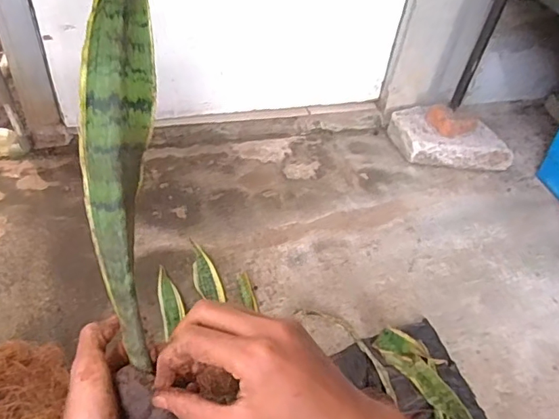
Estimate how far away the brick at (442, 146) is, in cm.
118.6
